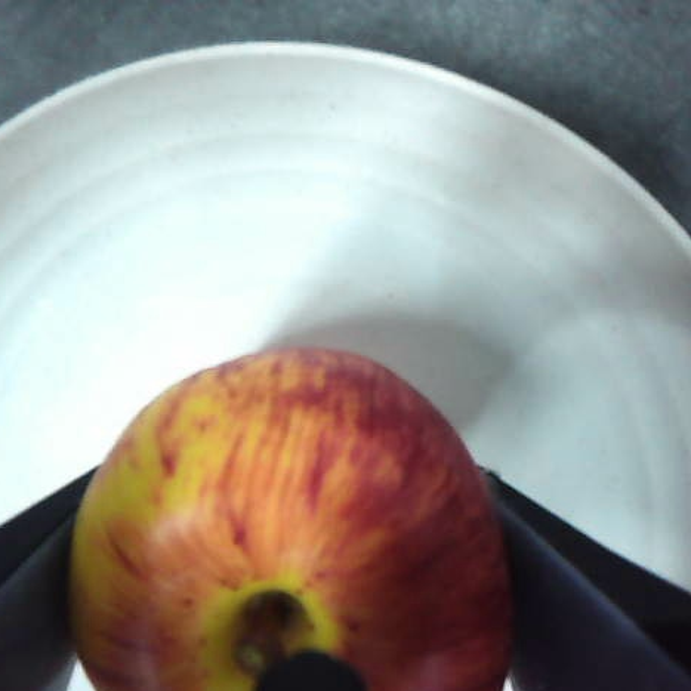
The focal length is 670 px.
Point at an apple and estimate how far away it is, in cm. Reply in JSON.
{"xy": [292, 503], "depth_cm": 8.4}
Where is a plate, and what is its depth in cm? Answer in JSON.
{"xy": [199, 207], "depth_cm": 14.4}
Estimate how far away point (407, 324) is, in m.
0.150
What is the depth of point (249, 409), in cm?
9.2
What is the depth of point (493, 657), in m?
0.091
